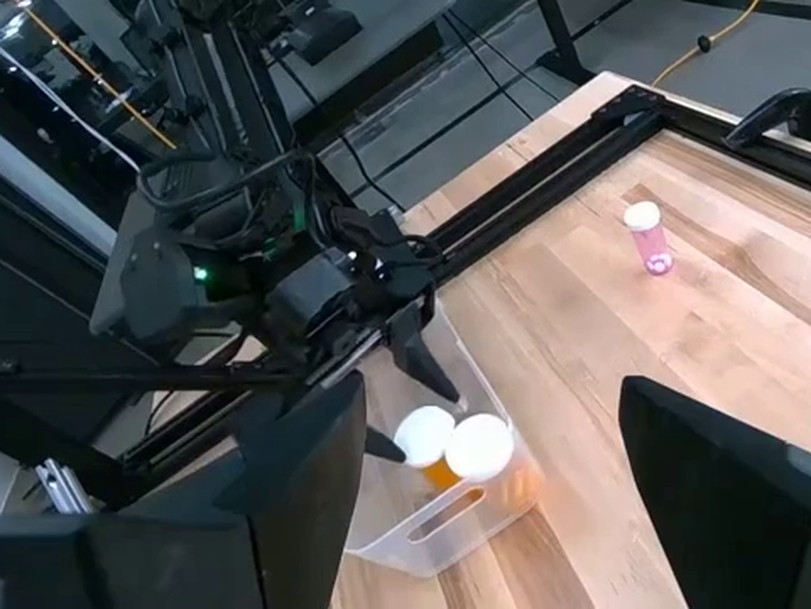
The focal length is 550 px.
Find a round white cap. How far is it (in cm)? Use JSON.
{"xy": [424, 430], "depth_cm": 37.2}
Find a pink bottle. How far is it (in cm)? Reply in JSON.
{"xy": [642, 219], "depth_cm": 43.2}
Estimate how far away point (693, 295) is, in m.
0.436
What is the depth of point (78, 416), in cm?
256.1
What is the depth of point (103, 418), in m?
2.638
